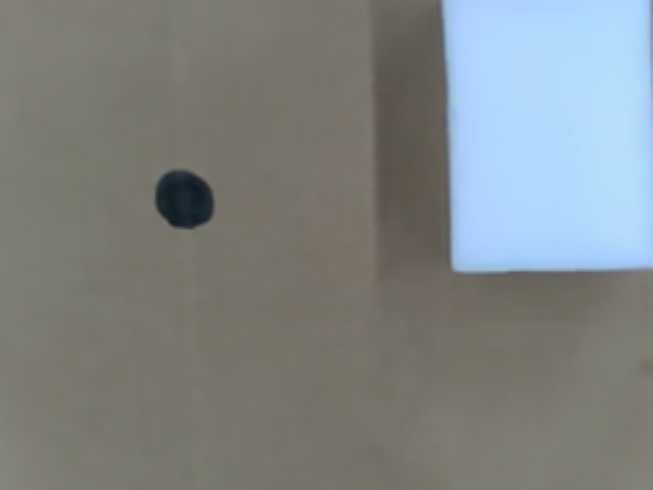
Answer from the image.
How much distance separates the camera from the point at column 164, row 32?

44.6 cm

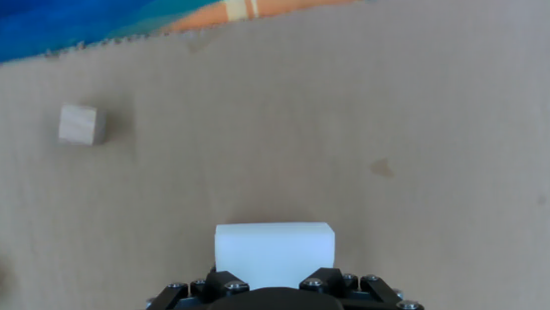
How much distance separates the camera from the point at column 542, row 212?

30.2 cm

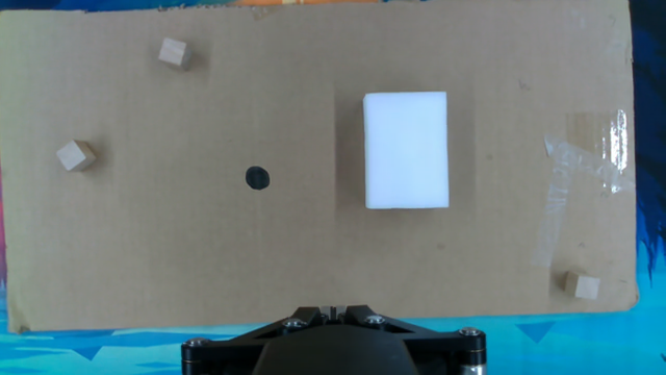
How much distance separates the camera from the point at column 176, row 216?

43.4 cm

